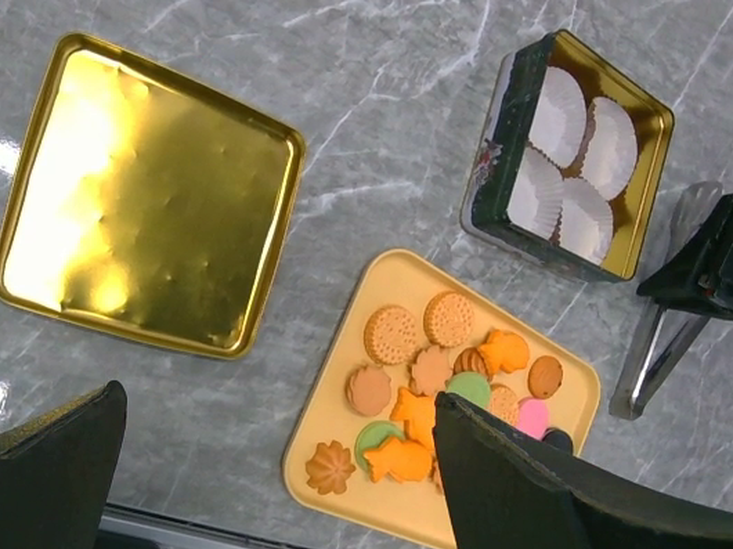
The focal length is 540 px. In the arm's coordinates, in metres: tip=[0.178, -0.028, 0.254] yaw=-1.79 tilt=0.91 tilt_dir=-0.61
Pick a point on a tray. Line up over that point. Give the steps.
Tray: pixel (405, 509)
Spot straight below the gripper: (140, 339)
Error right in the picture ≈ 0.225 m
Error up in the picture ≈ -0.155 m
Picture right, in the arm's axes = (cos(yaw), sin(yaw)) = (cos(-1.79), sin(-1.79)) = (-0.217, -0.976)
Picture up, in the arm's axes = (-sin(yaw), cos(yaw)) = (0.976, -0.217)
Move = error right × picture right + error up × picture up = 0.225 × (-0.217, -0.976) + (-0.155) × (0.976, -0.217) = (-0.200, -0.186) m
New position = tip + move = (0.178, -0.028) + (-0.200, -0.186) = (-0.022, -0.214) m
Length of the move = √((-0.200)² + (-0.186)²) = 0.273 m
Lined up to begin with (within 0.02 m)? 0.273 ≥ 0.02, so no
